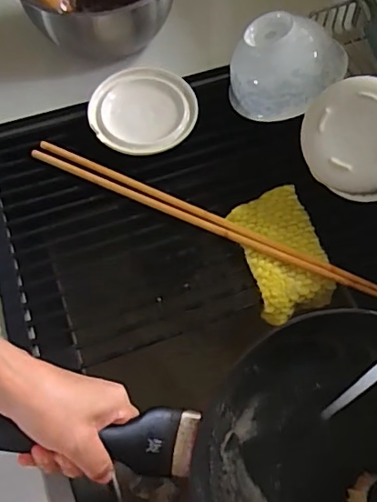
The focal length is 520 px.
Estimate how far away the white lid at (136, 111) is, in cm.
62.5
